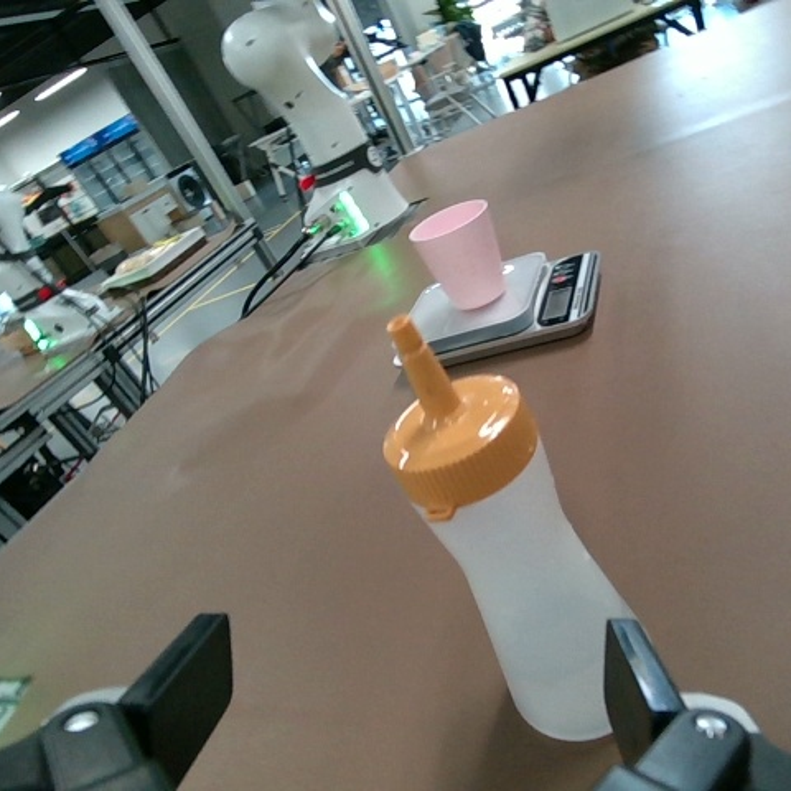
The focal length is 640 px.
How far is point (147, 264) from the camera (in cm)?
191.5
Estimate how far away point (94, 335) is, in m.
1.59
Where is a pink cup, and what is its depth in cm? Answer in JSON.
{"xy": [455, 243], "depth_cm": 56.1}
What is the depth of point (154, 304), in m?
1.72
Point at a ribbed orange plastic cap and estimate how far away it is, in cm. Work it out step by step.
Location: (463, 440)
Edges: (392, 319), (491, 493)
Size in the image = √((491 - 392)² + (493 - 319)²) = 200 px
Actual size ≈ 6.7 cm
Depth = focal length · actual size / size in the image = 640 · 6.7 / 200 = 21.4 cm
